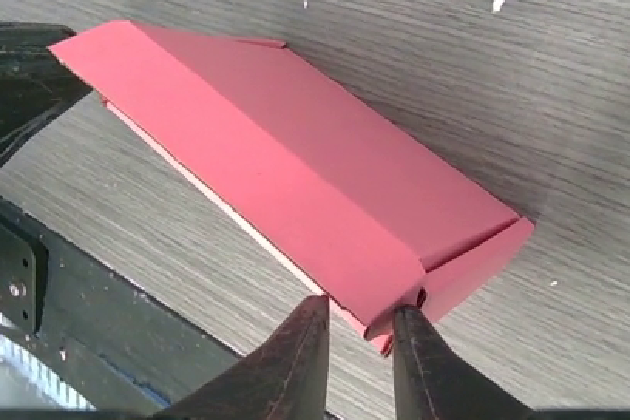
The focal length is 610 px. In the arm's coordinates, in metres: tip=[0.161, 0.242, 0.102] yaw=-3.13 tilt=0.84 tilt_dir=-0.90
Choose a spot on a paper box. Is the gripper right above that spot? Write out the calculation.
Paper box: at (379, 226)
Where the gripper would land: (358, 314)
Offset right in the image ≈ -0.002 m
Offset up in the image ≈ 0.020 m
Image right, in the arm's axes = (cos(yaw), sin(yaw)) = (cos(-3.13), sin(-3.13)) = (-1.000, -0.012)
Image up, in the arm's axes = (-sin(yaw), cos(yaw)) = (0.012, -1.000)
Move = offset right × image right + offset up × image up = -0.002 × (-1.000, -0.012) + 0.020 × (0.012, -1.000) = (0.002, -0.020) m
New position = tip + move = (0.161, 0.242) + (0.002, -0.020) = (0.163, 0.222) m
Length of the move = √(0.002² + (-0.020)²) = 0.02010 m
Lined up (within 0.02 m)? 0.02010 ≥ 0.02, so no
